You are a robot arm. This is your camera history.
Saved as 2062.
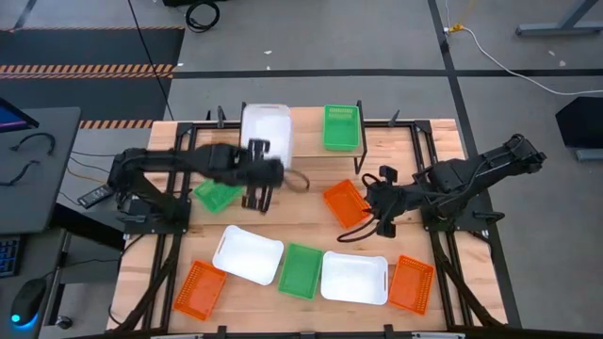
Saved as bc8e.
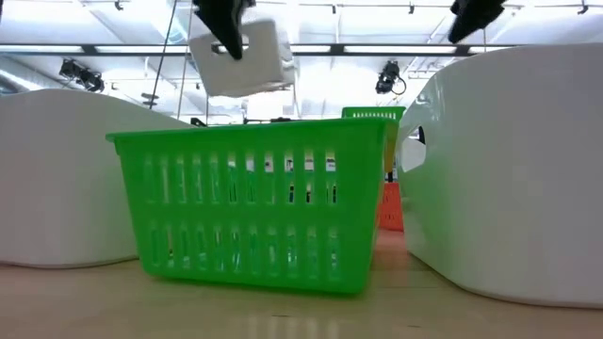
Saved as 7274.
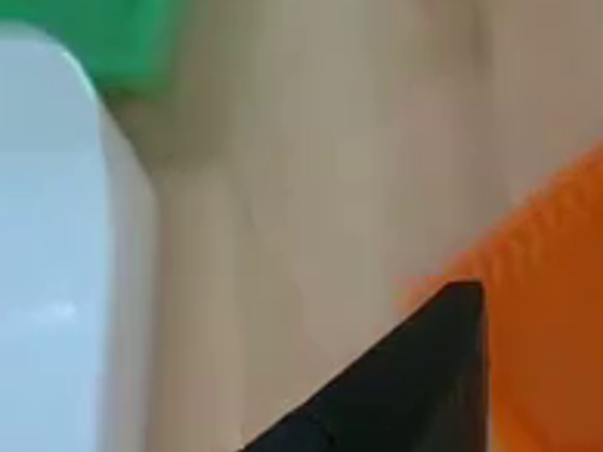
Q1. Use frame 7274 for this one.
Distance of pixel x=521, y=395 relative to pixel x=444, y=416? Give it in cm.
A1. approximately 25.3 cm

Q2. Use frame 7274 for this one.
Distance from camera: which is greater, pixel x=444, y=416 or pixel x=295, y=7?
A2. pixel x=295, y=7

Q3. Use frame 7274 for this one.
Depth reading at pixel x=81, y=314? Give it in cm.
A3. approximately 34.4 cm

